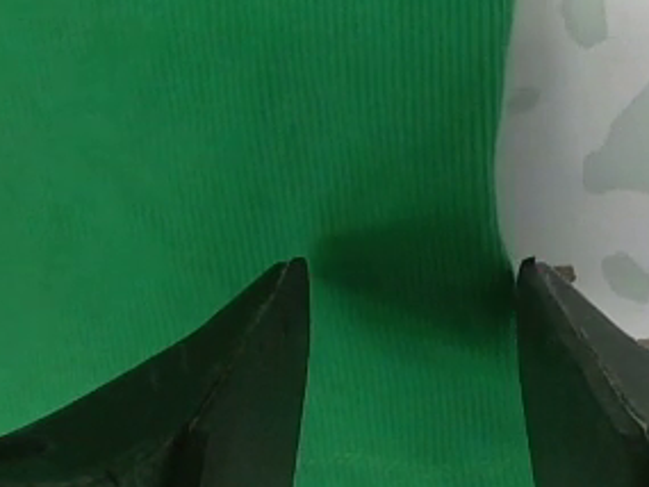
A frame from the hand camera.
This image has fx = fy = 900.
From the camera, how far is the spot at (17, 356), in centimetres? About 19.1 cm.
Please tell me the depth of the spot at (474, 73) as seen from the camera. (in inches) About 5.5 in.
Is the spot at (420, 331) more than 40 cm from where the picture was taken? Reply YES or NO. NO.
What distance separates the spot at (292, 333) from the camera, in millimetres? About 131 mm.
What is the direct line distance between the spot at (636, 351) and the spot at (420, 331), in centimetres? About 6.8 cm.
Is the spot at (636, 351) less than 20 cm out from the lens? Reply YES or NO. YES.
